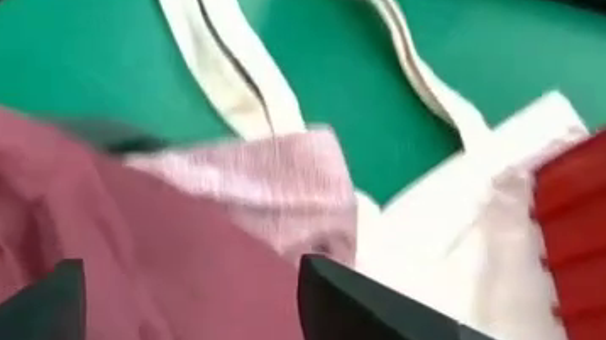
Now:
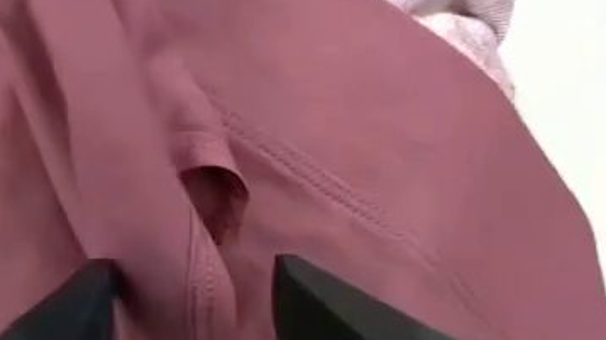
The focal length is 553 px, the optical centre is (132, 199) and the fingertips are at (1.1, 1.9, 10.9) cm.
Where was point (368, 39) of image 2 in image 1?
[264, 277]
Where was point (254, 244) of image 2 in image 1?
out of view
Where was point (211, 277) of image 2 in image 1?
out of view
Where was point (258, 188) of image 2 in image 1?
out of view
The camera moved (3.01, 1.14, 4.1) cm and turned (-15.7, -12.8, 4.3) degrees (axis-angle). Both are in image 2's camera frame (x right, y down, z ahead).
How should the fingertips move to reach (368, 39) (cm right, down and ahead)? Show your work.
In image 1: (264, 277)
Lens distortion: small
Corrected for the turn = (264, 277) rotated by (15.7, 12.8, -4.3) degrees = (406, 108)
Disparity in y = 108 - 39 = 69 px
Pixels from centre = 108 - 199 = -91 px
Depth = (focal length * move down - pixels from centre * move ahead) / disparity = (553 * 1.14 - (-91) * 4.1) / 69 = (630.42 - (-373.1)) / 69 = 1003.52 / 69 = 14.5 cm
Right of the camera = (x - centre x) * depth / focal length = (368 - 132) * 14.5 / 553 = 6.2 cm
Down from the camera = (y - centre y) * depth / focal length = (39 - 199) * 14.5 / 553 = -4.2 cm
From the fingertips = (right, down, depth) - fingertips = (6.2, -4.2, 14.5) - (1.1, 1.9, 10.9) = (5.1, -6.1, 3.6) cm
Between the fingers? no
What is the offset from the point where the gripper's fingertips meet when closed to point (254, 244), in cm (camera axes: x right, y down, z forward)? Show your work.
In image 1: out of view, so can't triangulate
Depth ~ 12.9 cm
Right of the camera = (x - centre x) * depth / focal length = (254 - 132) * 12.9 / 553 = 2.8 cm
Down from the camera = (y - centre y) * depth / focal length = (244 - 199) * 12.9 / 553 = 1.0 cm
From the fingertips = (right, down, depth) - fingertips = (2.8, 1.0, 12.9) - (1.1, 1.9, 10.9) = (1.7, -0.9, 2.0) cm
Between the fingers? no
